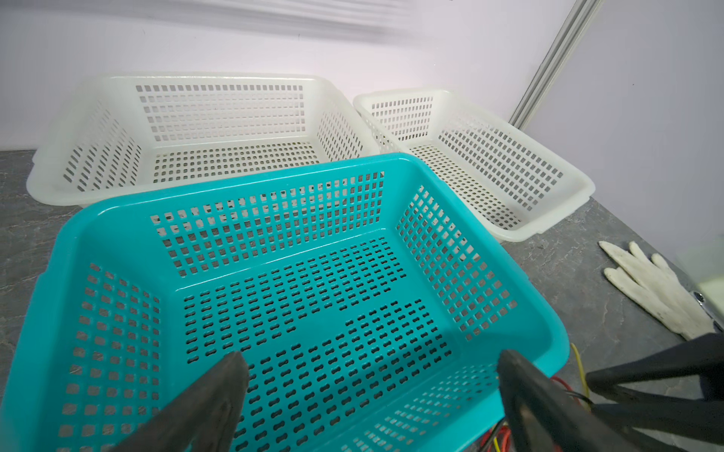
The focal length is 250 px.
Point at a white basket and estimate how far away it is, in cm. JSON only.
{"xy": [521, 189], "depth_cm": 47.3}
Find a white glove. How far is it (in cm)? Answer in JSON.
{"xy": [645, 278], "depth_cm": 41.1}
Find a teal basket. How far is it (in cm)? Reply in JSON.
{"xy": [333, 269], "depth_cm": 33.0}
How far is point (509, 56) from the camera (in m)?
0.625
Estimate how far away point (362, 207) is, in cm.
33.8
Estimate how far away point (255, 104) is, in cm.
45.5
